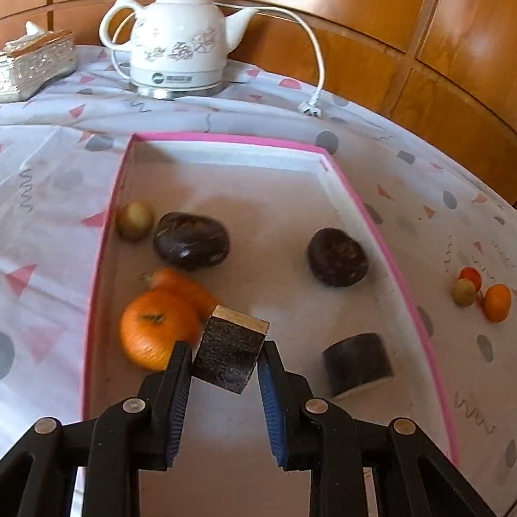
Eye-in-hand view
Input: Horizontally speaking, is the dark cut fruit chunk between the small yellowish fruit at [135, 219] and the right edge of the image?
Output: yes
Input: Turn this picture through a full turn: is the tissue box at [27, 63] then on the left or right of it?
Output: left
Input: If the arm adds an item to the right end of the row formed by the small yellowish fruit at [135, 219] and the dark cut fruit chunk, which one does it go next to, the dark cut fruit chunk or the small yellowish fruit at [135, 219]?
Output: the dark cut fruit chunk
